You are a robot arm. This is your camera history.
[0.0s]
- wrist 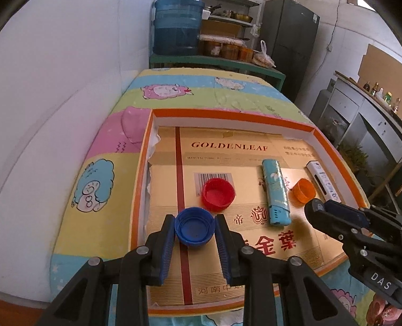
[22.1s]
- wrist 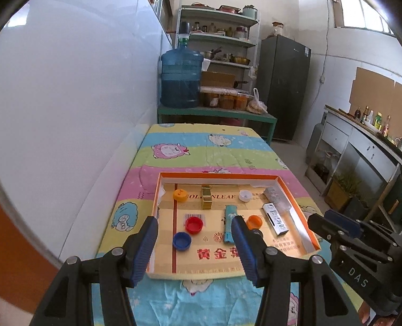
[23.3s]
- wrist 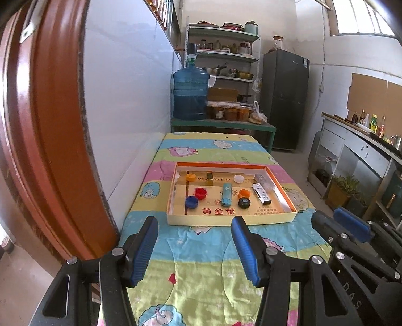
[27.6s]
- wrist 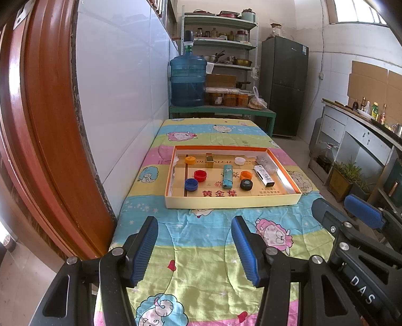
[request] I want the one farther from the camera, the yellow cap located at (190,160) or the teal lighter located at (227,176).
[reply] Between the yellow cap located at (190,160) and the teal lighter located at (227,176), the one lying at greater depth is the yellow cap.
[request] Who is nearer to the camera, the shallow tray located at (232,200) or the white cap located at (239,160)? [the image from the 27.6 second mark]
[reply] The shallow tray located at (232,200) and the white cap located at (239,160) differ in depth, and the closer of them is the shallow tray.
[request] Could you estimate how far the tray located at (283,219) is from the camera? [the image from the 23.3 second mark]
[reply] Along the camera's viewing axis, the tray located at (283,219) is 0.330 m out.
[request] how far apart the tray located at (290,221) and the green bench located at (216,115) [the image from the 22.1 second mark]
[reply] Between the tray located at (290,221) and the green bench located at (216,115), the distance is 0.841 m.
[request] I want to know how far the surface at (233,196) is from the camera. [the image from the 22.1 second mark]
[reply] The surface at (233,196) sits 0.357 m from the camera.
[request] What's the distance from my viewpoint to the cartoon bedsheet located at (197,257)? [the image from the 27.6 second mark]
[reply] Along the camera's viewing axis, the cartoon bedsheet located at (197,257) is 0.225 m out.
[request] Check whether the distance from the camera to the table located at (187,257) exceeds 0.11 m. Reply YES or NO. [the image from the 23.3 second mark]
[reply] YES
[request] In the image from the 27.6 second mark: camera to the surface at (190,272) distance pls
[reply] Seen from the camera, the surface at (190,272) lies at a depth of 0.201 m.
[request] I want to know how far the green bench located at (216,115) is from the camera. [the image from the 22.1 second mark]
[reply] The z-distance from the camera to the green bench located at (216,115) is 1.017 m.
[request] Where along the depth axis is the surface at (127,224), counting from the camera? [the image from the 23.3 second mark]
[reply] In camera coordinates, the surface at (127,224) has a depth of 0.310 m.
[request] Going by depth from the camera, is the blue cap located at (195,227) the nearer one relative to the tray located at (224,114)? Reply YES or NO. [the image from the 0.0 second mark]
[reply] YES
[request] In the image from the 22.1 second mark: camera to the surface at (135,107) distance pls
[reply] Relative to the camera, the surface at (135,107) sits at a depth of 0.472 m.
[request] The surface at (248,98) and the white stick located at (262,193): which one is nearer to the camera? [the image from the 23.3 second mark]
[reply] Of the surface at (248,98) and the white stick located at (262,193), the lower depth value goes to the white stick located at (262,193).
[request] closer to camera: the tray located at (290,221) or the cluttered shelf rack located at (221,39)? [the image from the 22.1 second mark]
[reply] Weighing the tray located at (290,221) against the cluttered shelf rack located at (221,39) for camera distance, the nearer is the tray.
